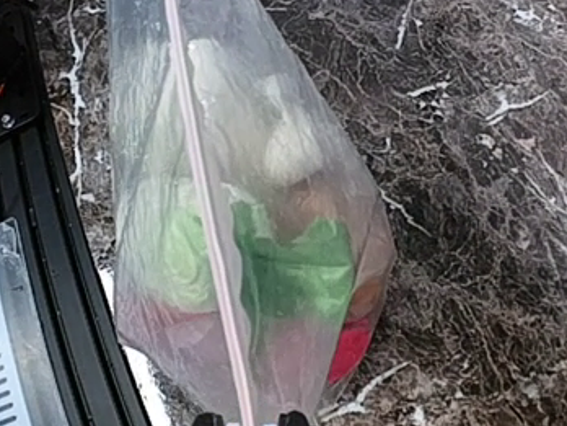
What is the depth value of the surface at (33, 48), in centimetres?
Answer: 55.3 cm
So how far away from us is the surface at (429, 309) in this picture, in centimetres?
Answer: 38.4 cm
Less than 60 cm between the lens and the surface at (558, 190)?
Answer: yes
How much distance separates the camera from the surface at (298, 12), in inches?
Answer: 20.8 in
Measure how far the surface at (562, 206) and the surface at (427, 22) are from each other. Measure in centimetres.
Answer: 21.9 cm
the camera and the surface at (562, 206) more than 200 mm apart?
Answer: yes
